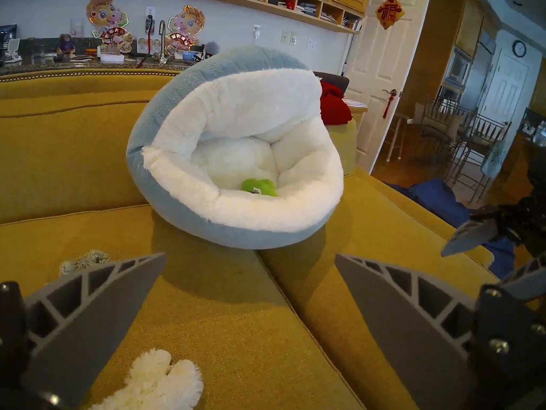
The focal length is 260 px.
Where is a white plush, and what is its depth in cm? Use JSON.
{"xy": [240, 127], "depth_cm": 48.4}
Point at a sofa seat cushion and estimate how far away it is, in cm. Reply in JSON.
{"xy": [214, 309], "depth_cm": 39.0}
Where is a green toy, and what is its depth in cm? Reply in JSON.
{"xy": [263, 187], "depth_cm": 51.3}
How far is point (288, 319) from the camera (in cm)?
41.8
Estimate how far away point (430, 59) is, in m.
2.907
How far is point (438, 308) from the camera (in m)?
0.066
